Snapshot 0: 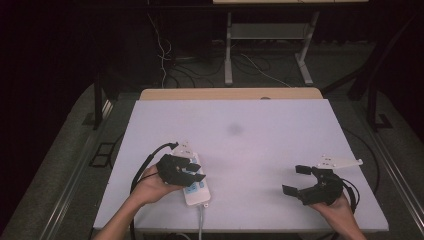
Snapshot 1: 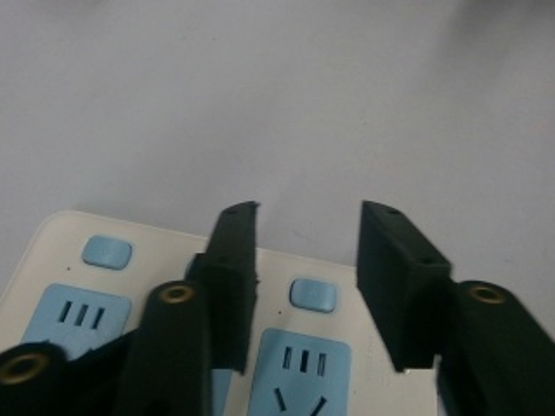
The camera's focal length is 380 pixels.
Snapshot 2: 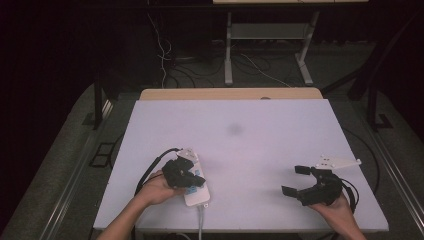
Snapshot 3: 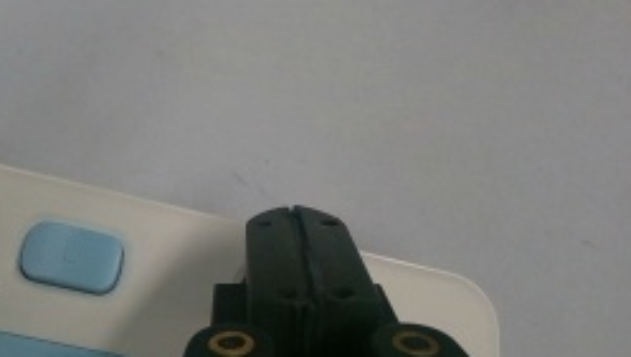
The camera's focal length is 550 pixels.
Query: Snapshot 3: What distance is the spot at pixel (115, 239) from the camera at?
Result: approximately 10.1cm
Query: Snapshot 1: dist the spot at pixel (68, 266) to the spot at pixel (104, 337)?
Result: approximately 3.3cm
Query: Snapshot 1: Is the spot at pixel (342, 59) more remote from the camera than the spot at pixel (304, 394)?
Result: yes
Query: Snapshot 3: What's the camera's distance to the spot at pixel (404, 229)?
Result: approximately 16.1cm
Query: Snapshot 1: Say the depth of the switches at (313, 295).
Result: approximately 14.8cm
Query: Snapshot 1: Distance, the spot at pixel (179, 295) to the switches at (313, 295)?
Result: approximately 8.5cm
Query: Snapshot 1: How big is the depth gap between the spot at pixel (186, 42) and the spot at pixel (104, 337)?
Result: approximately 10.1cm
